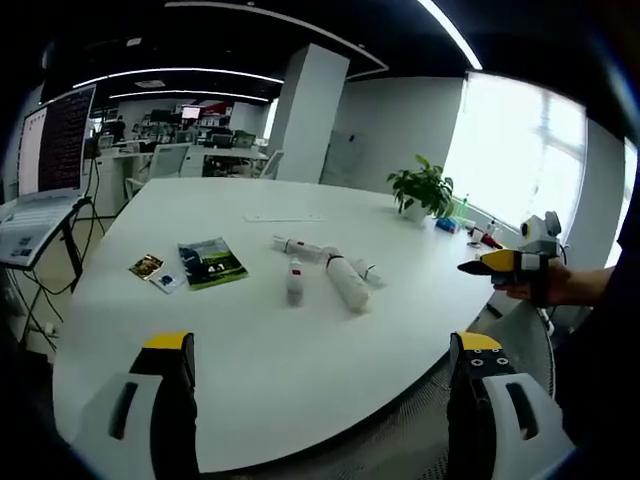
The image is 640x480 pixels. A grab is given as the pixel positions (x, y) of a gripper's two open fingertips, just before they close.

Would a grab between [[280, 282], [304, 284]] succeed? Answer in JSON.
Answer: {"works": true}

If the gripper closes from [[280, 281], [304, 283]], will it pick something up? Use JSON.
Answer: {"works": true}

